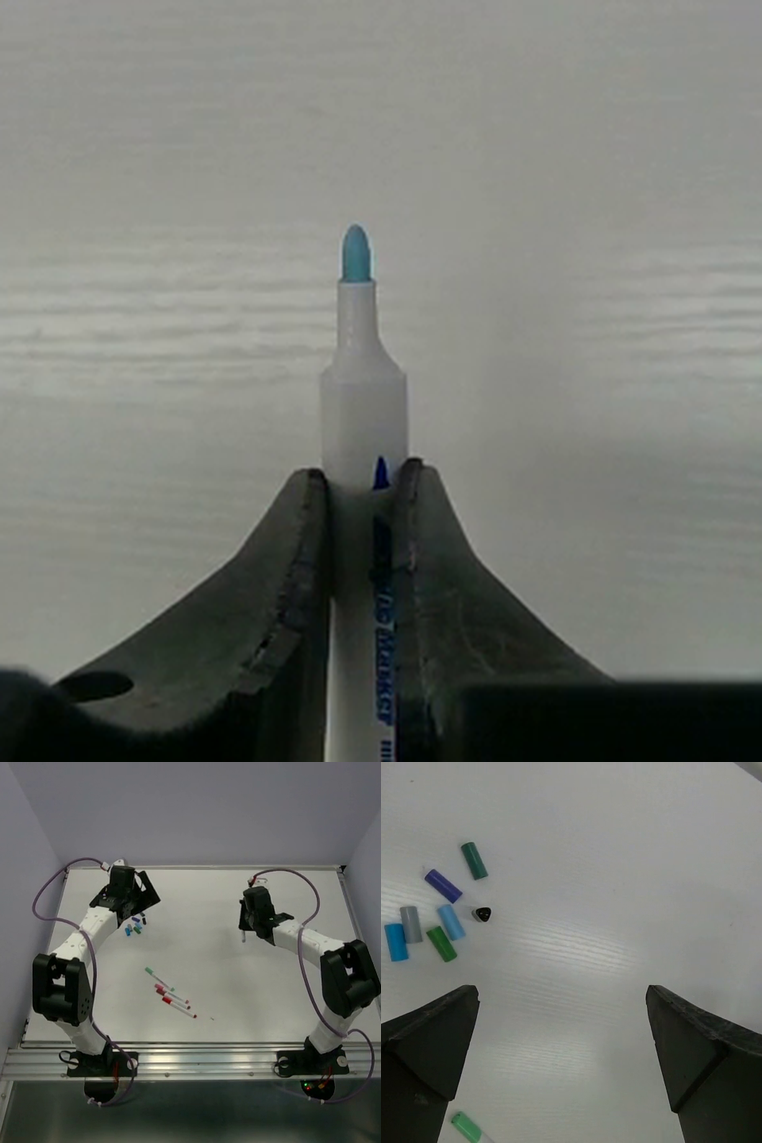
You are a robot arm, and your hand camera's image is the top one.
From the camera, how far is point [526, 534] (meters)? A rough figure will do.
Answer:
Roughly 0.23 m.
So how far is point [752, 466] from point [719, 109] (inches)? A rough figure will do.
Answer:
Roughly 3 in.
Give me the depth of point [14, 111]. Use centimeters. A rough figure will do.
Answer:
Roughly 25 cm.
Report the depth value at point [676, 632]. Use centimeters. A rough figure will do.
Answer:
Roughly 23 cm.
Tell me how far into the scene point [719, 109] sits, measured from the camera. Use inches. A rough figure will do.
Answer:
Roughly 9 in.
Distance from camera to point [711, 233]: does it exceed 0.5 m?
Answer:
No.
